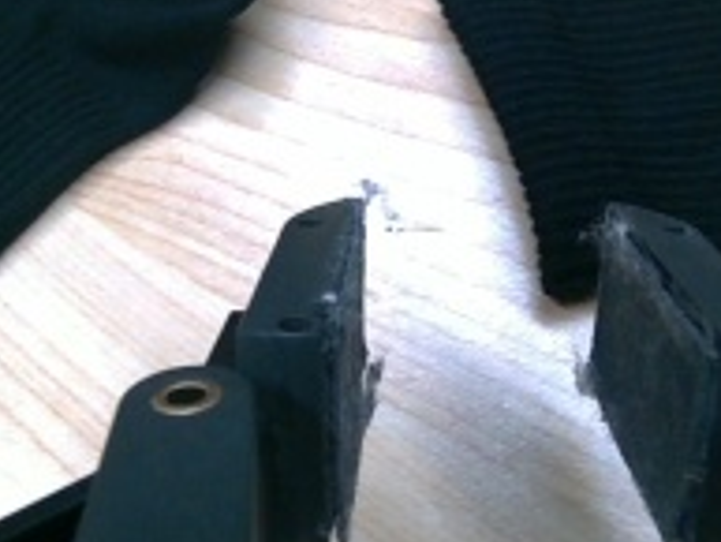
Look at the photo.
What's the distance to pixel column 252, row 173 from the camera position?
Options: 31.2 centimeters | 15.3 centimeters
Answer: 15.3 centimeters
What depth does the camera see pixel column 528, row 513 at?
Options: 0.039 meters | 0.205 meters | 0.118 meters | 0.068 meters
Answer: 0.118 meters
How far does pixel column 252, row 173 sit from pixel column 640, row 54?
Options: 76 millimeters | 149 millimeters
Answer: 76 millimeters
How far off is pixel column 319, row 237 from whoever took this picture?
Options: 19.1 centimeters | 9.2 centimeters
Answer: 9.2 centimeters
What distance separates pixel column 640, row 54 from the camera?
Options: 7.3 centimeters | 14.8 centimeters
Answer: 14.8 centimeters
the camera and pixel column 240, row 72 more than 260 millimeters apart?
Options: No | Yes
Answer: No
